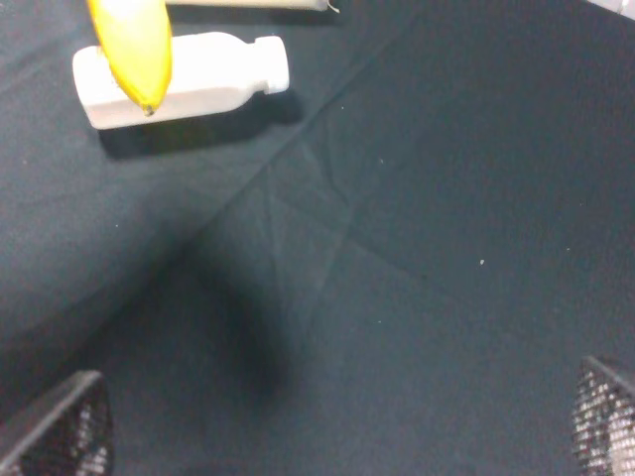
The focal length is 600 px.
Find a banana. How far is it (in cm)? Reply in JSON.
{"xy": [133, 29], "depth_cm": 38.9}
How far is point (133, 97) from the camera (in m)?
0.41
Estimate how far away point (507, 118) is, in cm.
50.0
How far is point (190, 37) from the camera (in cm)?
46.1
